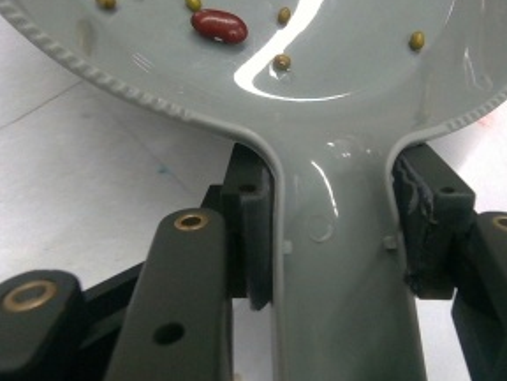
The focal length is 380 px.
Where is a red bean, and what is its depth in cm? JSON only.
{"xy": [219, 25], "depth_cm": 10.3}
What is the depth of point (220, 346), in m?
0.048
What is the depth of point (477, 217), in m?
0.074
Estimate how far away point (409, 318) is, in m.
0.078
